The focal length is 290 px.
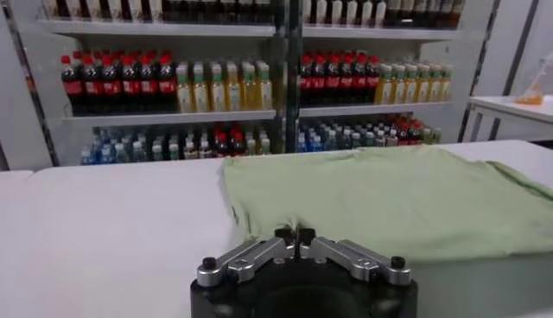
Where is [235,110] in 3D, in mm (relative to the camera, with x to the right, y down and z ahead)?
(-189, -244, 1308)

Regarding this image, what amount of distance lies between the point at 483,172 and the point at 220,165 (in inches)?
21.08

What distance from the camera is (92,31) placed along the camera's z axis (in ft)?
3.521

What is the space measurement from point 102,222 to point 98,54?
1.100 meters

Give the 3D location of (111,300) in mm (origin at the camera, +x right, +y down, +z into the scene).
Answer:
(-173, 143, 296)

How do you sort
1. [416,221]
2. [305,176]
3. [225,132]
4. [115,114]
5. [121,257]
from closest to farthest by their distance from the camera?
[121,257] → [416,221] → [305,176] → [115,114] → [225,132]

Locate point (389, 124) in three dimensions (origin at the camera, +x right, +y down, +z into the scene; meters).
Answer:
(0.638, -0.219, 1.613)

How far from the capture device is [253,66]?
1321mm

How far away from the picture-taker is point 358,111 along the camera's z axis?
1413 mm

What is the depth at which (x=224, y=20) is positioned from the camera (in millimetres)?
1205

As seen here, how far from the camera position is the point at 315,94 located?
1.379m

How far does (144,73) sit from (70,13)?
0.318 m

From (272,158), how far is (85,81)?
96.6cm

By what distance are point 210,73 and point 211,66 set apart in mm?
26

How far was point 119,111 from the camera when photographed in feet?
3.961

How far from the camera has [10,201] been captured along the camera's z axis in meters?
0.449

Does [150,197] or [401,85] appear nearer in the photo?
[150,197]

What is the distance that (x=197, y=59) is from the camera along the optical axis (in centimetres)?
145.5

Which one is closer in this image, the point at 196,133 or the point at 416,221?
the point at 416,221

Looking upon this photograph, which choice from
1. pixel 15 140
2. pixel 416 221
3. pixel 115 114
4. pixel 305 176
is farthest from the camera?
pixel 15 140

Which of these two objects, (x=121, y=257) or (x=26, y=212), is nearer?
(x=121, y=257)

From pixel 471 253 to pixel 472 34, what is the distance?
4.857 feet

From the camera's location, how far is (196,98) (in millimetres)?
1253
